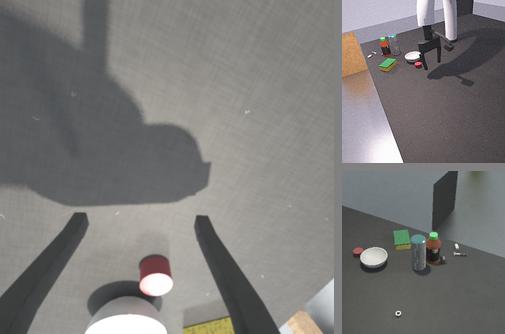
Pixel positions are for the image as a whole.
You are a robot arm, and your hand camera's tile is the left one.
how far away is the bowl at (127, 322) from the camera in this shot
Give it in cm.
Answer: That's 24.7 cm.
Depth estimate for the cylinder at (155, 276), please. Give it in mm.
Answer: Maybe 193 mm.
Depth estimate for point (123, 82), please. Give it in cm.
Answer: Estimated at 13.5 cm.
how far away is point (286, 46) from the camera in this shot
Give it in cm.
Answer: Roughly 14.3 cm.
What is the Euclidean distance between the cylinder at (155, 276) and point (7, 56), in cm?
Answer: The distance is about 23.8 cm.
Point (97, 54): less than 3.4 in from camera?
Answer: Nope
